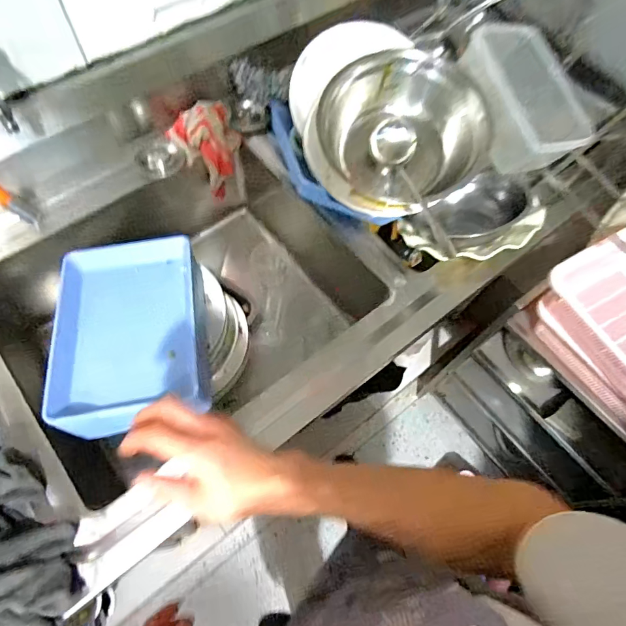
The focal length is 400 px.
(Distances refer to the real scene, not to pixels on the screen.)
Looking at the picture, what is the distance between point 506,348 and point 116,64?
3.498ft

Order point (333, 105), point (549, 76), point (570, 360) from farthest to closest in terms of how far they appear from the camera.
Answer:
point (570, 360) > point (549, 76) > point (333, 105)

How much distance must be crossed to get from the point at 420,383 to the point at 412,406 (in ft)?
0.30

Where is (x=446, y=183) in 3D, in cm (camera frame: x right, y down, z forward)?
(20.7, -20.0, 66.2)

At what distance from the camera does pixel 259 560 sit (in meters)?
1.22

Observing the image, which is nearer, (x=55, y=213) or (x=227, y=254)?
(x=55, y=213)

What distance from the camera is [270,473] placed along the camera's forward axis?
0.34m

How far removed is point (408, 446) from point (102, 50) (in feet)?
4.47

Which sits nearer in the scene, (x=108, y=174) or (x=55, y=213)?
(x=55, y=213)

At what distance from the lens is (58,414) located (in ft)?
1.60

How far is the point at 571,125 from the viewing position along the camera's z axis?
73.6 cm

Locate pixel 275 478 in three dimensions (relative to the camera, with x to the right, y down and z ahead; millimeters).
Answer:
(-34, 146, 343)

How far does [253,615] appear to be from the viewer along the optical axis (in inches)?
45.39

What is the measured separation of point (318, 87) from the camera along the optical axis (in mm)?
691

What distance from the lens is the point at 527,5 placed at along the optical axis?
2.551 feet

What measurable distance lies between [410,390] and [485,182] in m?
0.96

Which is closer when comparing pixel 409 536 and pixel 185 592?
pixel 409 536

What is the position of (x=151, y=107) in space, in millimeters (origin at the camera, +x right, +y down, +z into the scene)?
(-286, -358, 722)

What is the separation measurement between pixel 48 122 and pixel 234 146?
0.928ft

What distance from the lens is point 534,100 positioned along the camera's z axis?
76.7cm

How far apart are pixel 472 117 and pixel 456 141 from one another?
0.120ft

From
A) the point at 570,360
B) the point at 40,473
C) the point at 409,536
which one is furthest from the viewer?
the point at 570,360

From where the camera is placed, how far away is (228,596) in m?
1.18
